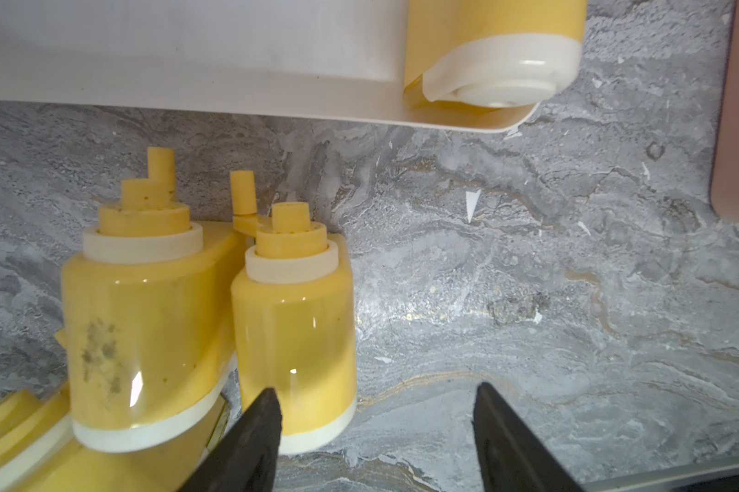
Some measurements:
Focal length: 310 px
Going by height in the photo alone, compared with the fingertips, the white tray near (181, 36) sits higher.
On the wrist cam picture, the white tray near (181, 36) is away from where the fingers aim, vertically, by 10 cm up.
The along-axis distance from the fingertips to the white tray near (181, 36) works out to 11 cm.
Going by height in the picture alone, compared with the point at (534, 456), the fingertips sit higher.
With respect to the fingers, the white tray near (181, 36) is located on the left.
